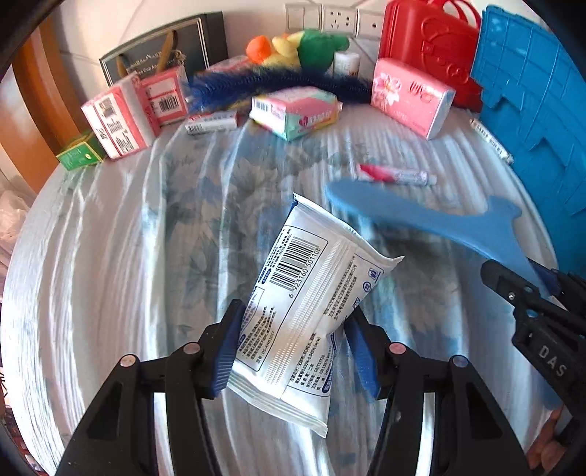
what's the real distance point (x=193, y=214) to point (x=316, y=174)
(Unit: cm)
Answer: 12.2
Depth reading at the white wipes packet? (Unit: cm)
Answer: 9.8
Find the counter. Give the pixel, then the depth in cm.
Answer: (x=128, y=238), 17.6 cm
